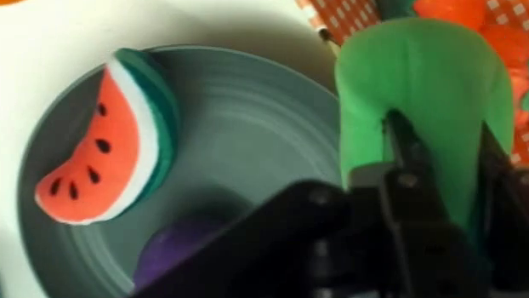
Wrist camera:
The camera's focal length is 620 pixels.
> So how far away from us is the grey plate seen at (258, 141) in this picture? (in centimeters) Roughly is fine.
39
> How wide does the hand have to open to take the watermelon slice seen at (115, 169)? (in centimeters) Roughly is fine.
5
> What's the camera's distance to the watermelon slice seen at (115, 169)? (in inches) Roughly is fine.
14
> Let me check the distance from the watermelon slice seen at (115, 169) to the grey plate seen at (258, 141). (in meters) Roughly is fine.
0.09
